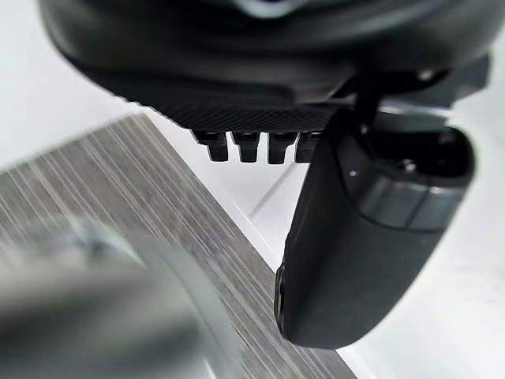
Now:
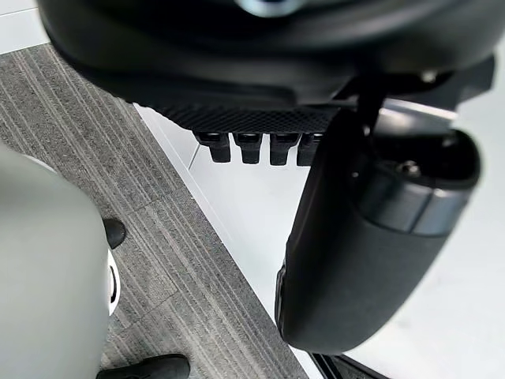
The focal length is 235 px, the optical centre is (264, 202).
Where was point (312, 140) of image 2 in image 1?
on the gripper
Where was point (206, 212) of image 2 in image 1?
[271, 255]
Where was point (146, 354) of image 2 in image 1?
out of view
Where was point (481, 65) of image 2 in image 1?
on the gripper
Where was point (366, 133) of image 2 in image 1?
on the gripper
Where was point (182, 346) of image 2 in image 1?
out of view
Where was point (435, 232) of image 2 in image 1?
on the gripper
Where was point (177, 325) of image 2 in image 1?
out of view
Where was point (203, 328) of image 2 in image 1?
out of view
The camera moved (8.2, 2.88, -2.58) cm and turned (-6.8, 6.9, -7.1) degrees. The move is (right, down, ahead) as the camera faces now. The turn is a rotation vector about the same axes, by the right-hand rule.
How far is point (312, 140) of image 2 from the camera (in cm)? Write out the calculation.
Match in image 1: it moves with the camera, so can't triangulate
Depth by eye ≈ 11.6 cm
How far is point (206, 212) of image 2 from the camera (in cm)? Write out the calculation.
Match in image 1: (271, 255)
Lens distortion: small
Without the rotation = (271, 255) rotated by (6.8, -6.9, 7.1) degrees = (238, 225)
Shift in x = 238 - 206 = 32 px
Pixels from centre = 238 - 264 = -26 px
Depth = (focal length × move right - pixels from centre × move ahead) / shift = (235 × 8.2 - (-26) × (-2.58)) / 32 = (1927 - 67.08) / 32 = 1859.92 / 32 = 58.1 cm
